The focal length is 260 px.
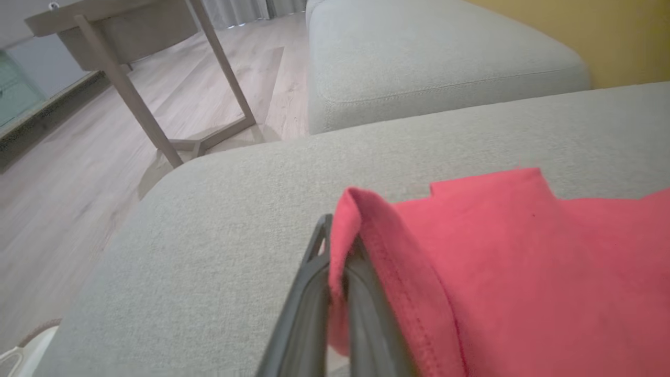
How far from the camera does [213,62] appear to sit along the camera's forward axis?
204.7cm

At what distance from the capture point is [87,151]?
1282mm

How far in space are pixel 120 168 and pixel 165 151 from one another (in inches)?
20.09

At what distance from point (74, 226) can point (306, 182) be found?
110.0cm

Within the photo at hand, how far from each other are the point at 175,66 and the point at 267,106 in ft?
4.891

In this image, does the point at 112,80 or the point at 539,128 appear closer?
the point at 539,128

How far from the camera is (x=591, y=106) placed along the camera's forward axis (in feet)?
0.938

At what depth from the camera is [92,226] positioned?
865 mm

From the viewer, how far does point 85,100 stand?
1.934m

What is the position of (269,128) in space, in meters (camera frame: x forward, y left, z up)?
(1.147, 0.296, 0.320)

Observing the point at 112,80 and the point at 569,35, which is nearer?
the point at 569,35

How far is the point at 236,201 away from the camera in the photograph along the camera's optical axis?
0.268 metres

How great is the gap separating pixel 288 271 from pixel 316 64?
59.3 cm

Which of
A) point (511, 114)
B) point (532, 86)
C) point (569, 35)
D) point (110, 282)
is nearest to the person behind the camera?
point (110, 282)

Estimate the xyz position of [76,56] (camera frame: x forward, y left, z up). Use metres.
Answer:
(0.662, 0.717, 0.398)

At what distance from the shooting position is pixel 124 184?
1.012m

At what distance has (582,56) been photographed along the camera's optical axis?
514 millimetres

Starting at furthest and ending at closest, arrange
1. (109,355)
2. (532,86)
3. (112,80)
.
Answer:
(112,80)
(532,86)
(109,355)

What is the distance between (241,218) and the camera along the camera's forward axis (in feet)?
0.812

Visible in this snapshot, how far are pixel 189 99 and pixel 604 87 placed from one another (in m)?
1.830

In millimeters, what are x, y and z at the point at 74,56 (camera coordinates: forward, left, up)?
(668, 732, 402)

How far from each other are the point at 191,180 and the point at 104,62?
59.2 cm

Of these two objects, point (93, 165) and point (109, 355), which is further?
point (93, 165)
